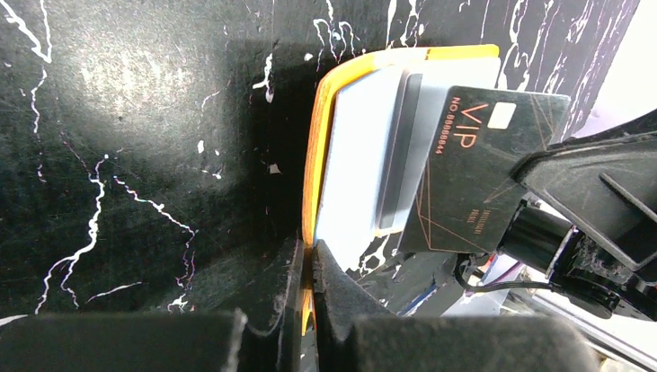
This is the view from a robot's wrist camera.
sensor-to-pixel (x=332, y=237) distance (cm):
16
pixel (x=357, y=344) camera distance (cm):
3
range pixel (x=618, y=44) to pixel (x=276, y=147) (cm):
58
